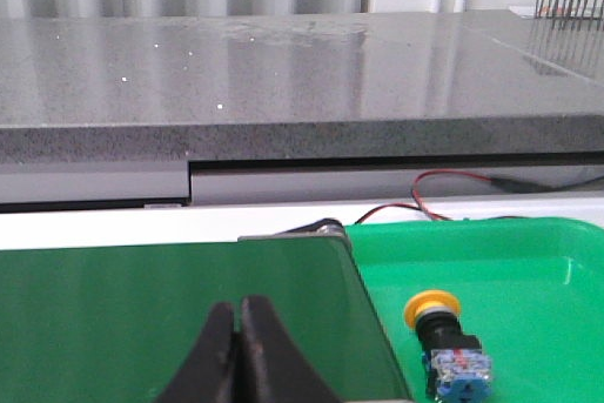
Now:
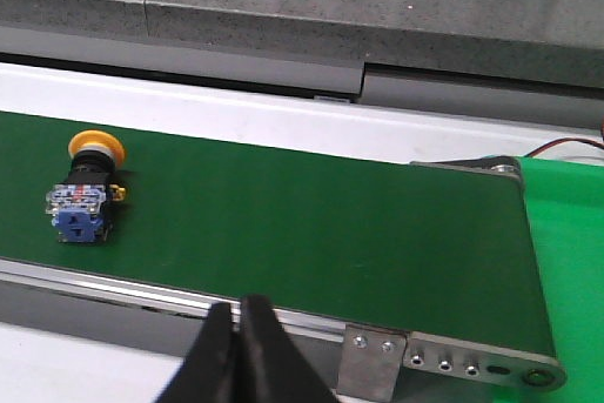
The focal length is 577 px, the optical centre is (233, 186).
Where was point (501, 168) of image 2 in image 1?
[325, 229]
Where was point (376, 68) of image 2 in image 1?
[200, 168]
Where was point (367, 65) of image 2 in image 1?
[190, 165]
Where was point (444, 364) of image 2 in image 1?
out of view
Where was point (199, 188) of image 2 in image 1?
[0, 303]
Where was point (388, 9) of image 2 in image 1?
[199, 110]
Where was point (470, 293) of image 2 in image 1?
[316, 353]
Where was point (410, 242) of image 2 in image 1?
hidden
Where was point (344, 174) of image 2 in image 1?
[171, 260]
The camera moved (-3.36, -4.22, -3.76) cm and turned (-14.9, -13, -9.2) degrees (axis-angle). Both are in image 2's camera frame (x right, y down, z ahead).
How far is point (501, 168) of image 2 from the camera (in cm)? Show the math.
In image 1: (325, 229)
Lens distortion: small
With the camera's turn undone = (325, 229) rotated by (14.9, 13, 9.2) degrees = (473, 102)
Parallax in y = 102 - 168 = -66 px
Pixels from centre = 102 - 186 = -84 px
Depth = (focal length × move down - pixels from centre × move ahead) / parallax = (577 × (-4.22) - (-84) × (-3.76)) / (-66) = (-2434.94 - 315.84) / (-66) = -2750.78 / (-66) = 41.7 cm
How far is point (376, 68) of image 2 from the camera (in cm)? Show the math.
In image 1: (200, 168)
Lens distortion: small
With the camera's turn undone = (200, 168) rotated by (14.9, 13, 9.2) degrees = (350, 17)
Parallax in y = 17 - 68 = -51 px
Pixels from centre = 17 - 186 = -169 px
Depth = (focal length × move down - pixels from centre × move ahead) / parallax = (577 × (-4.22) - (-169) × (-3.76)) / (-51) = (-2434.94 - 635.44) / (-51) = -3070.38 / (-51) = 60.2 cm
